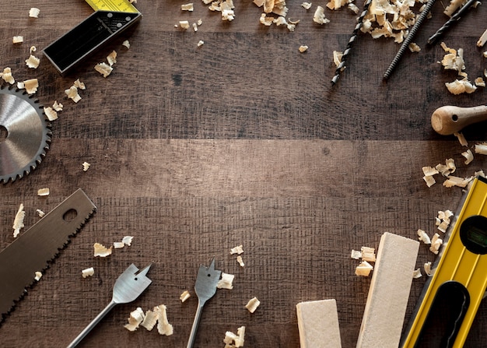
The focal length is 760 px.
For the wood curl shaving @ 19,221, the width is 1.5cm.
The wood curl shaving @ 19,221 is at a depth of 114.7cm.
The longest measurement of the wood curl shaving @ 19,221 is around 5.2cm.
